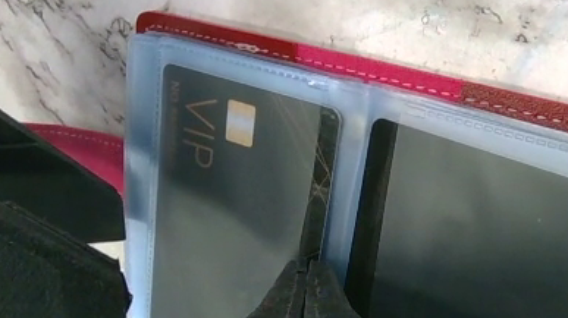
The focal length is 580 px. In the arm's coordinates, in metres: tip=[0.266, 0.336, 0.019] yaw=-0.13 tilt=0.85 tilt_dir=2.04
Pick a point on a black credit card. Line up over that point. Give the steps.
Black credit card: at (248, 151)
Where the gripper would land: (326, 268)
Error right in the picture ≈ -0.016 m
Error up in the picture ≈ 0.031 m
Picture right, in the arm's axes = (cos(yaw), sin(yaw)) = (cos(-0.13), sin(-0.13)) = (0.992, -0.130)
Picture up, in the arm's axes = (-sin(yaw), cos(yaw)) = (0.130, 0.992)
Move = error right × picture right + error up × picture up = -0.016 × (0.992, -0.130) + 0.031 × (0.130, 0.992) = (-0.012, 0.033) m
Target = tip + move = (0.266, 0.336) + (-0.012, 0.033) = (0.254, 0.369) m
Length of the move = √((-0.012)² + 0.033²) = 0.035 m
Lined up to begin with (within 0.02 m)? 0.035 ≥ 0.02, so no
